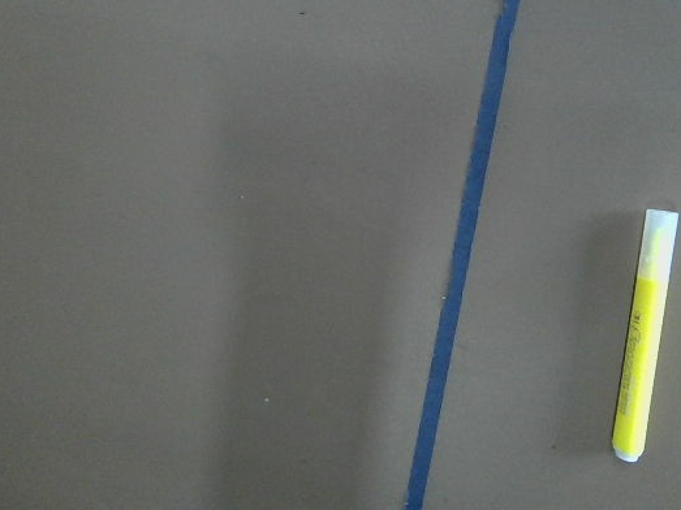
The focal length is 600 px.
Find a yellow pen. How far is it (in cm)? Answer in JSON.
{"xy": [660, 223], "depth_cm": 31.1}
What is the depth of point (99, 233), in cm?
34.8
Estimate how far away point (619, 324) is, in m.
0.322
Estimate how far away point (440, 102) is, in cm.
32.4
